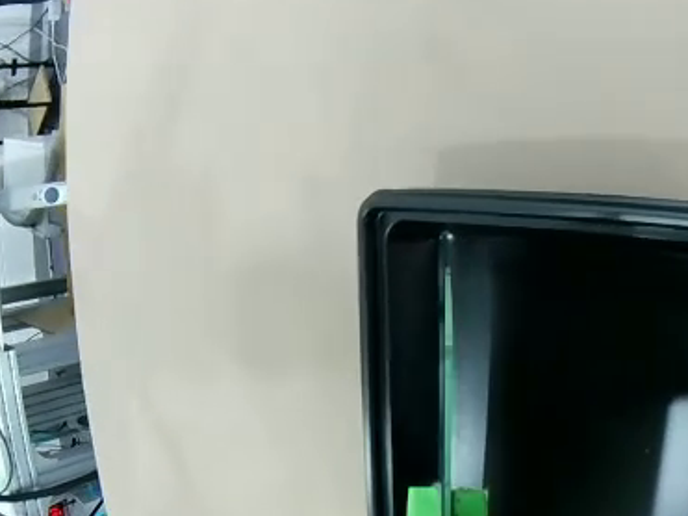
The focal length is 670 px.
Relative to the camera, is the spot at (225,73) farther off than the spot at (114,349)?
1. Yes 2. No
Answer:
2
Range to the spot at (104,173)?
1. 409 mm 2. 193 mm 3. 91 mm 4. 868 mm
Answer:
1
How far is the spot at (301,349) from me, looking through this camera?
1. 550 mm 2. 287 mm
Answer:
2
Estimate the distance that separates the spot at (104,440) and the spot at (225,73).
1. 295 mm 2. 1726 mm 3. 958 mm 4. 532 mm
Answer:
1
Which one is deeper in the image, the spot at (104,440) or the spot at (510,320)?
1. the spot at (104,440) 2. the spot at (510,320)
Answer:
1
